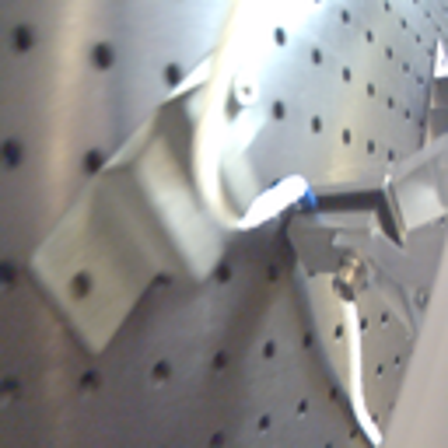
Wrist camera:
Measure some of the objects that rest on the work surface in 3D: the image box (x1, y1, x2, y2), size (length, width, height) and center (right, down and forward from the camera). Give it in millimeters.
metal bracket: [32, 84, 224, 354]; [52, 29, 28]; [-22, 1, 95] mm

